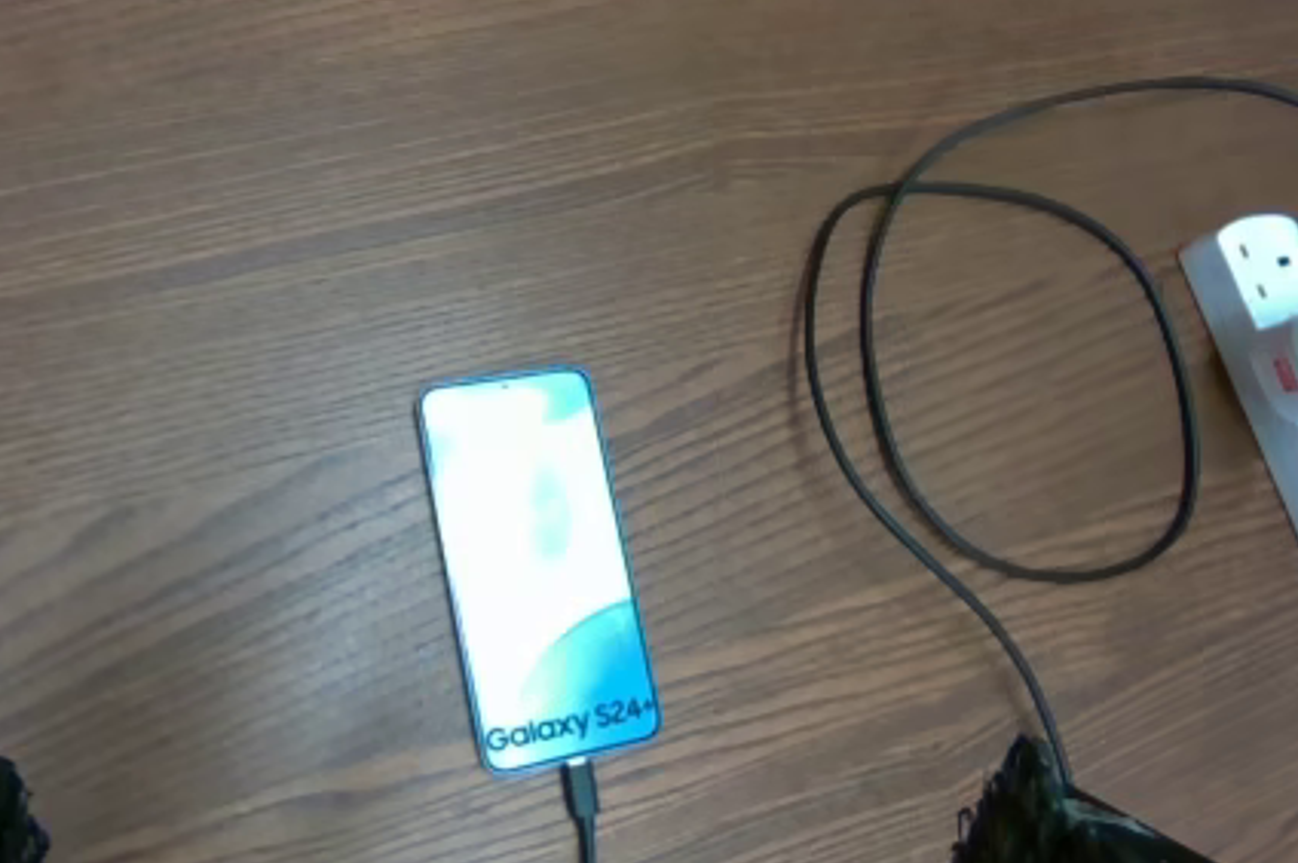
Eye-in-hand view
Estimate the actual length of the phone seen at (x=512, y=445). (in centimetres) -> A ruler laid along the phone seen at (x=512, y=445) would read about 15.6 cm.
What's the phone seen at (x=512, y=445)'s width (centimetres)? -> The real width of the phone seen at (x=512, y=445) is roughly 7.4 cm.
